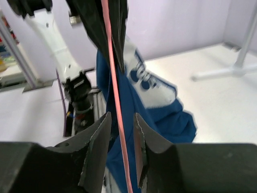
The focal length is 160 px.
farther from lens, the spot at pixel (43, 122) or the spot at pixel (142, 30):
The spot at pixel (142, 30).
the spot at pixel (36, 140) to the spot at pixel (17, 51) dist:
0.420m.
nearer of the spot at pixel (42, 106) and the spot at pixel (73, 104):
The spot at pixel (73, 104).
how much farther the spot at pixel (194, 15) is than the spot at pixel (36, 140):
0.266m.
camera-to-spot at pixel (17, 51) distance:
0.676m.
